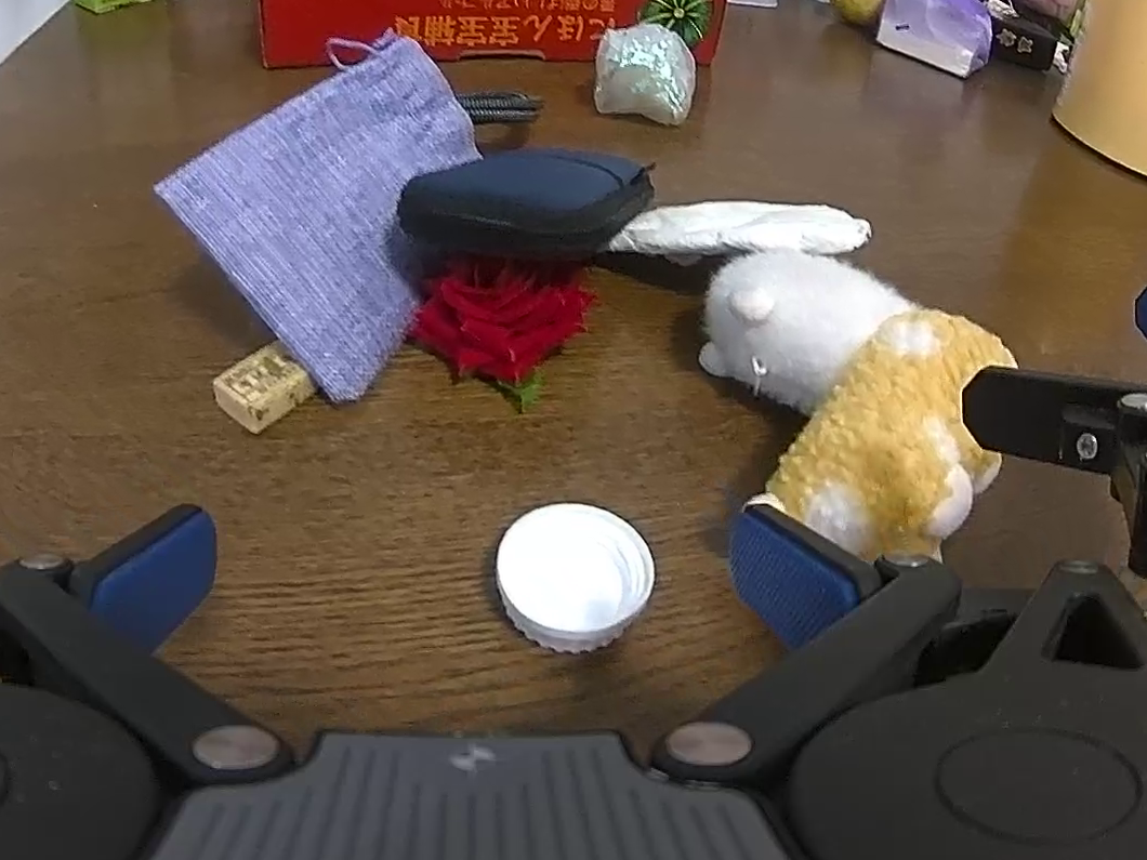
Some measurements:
**If this photo were mirrored top-to-bottom, would the small wooden block seen at x=259, y=389 appear on the right or left of the white bottle cap seen at x=571, y=565?
(A) left (B) right**
A

**In a mirror-image copy of this photo, is the small wooden block seen at x=259, y=389 to the left or right of the white bottle cap seen at x=571, y=565?
(A) left (B) right**
B

